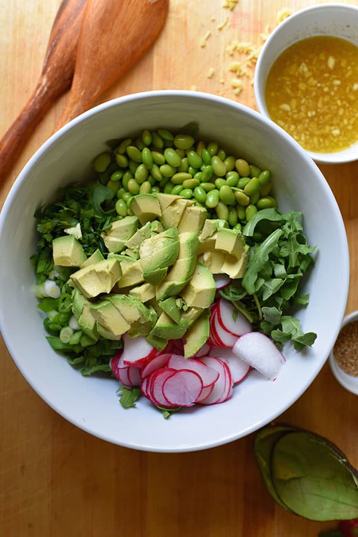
1. Report the longest visible dimension of the diced avocado @ (180, 267). No need to be exact.
Looks like 2 inches.
2. Distance of the sliced radish @ (259, 353) from the lens? No need to be exact.
It's about 22 inches away.
3. How much is the distance from the diced avocado @ (180, 267) to the sliced radish @ (259, 353)? No need to be exact.
Looks like 3 inches.
